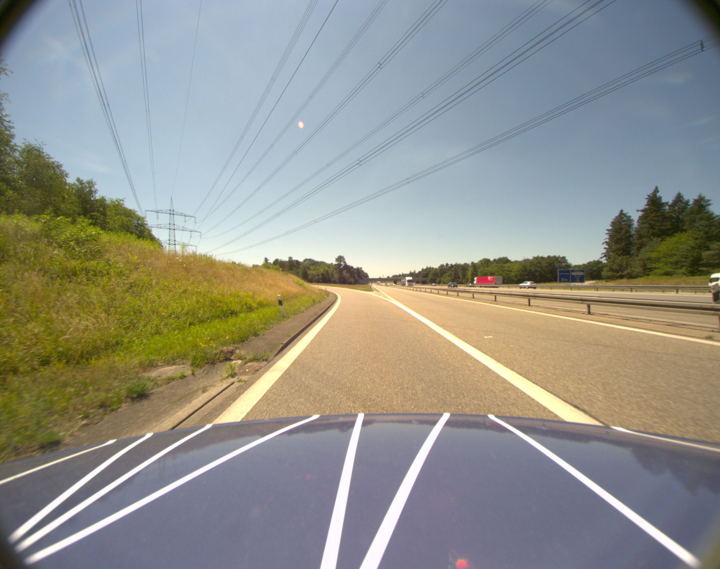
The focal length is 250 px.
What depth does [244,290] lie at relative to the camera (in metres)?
14.0

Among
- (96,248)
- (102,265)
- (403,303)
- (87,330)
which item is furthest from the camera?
(403,303)

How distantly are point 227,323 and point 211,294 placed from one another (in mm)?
4583

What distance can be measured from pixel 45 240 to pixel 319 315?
10061 millimetres

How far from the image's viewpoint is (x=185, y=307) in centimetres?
885

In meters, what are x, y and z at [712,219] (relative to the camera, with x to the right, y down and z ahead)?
(90.31, -17.29, 65.06)

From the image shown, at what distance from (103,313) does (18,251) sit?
11.0ft

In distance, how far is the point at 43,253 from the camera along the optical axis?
23.6 feet

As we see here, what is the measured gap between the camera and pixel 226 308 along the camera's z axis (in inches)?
392

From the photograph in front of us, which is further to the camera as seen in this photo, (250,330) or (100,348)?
(250,330)

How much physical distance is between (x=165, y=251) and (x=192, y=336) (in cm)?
986

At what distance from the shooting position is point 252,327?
8287mm

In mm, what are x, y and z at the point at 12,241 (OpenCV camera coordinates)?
(-9921, -1291, 7195)

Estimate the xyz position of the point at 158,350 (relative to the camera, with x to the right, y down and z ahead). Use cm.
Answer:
(-440, 136, 547)

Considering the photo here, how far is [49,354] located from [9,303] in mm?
2608

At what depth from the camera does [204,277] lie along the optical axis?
13.8 metres

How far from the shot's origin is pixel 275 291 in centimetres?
1788

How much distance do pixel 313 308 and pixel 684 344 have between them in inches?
587

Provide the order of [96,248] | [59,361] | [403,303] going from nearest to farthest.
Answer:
[59,361], [96,248], [403,303]

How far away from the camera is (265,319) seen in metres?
9.35

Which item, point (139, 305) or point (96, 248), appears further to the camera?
point (96, 248)

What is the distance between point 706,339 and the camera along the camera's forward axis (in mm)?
6938

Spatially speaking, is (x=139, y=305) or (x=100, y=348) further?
(x=139, y=305)
